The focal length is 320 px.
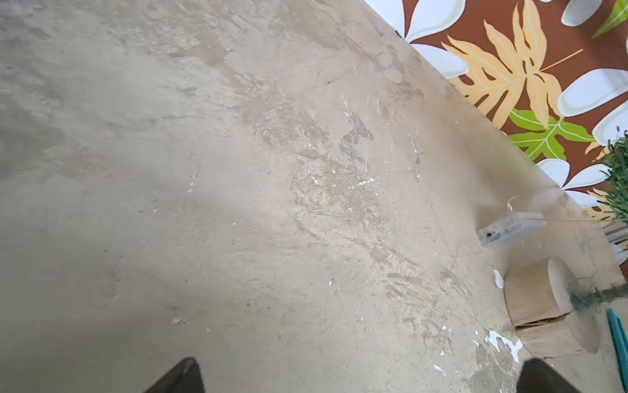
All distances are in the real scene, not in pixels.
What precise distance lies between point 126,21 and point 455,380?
1.072 feet

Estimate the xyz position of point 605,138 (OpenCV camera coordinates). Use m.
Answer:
(0.570, -0.106, 0.553)

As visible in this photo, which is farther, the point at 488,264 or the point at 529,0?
the point at 529,0

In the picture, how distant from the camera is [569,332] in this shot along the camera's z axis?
26.7cm

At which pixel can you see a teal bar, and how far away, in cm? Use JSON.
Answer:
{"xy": [626, 360], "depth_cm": 41.3}

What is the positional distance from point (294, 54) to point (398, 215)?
0.169 m

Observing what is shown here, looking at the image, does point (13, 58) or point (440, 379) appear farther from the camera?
point (440, 379)

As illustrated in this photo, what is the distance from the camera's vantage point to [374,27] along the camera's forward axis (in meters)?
0.438

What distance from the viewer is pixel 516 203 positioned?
17.93 inches

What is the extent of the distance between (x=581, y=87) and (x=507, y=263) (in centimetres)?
36.6

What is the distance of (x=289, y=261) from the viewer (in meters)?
0.207

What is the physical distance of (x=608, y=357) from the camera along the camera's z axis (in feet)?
1.340

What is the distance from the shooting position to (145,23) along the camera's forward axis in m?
0.230

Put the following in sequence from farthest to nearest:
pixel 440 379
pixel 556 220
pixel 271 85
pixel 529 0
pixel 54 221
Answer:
pixel 556 220 > pixel 529 0 > pixel 271 85 > pixel 440 379 > pixel 54 221

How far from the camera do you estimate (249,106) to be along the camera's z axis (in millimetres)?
247

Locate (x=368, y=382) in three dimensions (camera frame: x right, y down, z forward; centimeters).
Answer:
(3.5, 10.9, 19.9)

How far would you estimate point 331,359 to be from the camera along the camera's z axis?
0.634ft

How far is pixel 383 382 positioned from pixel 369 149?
0.184 metres
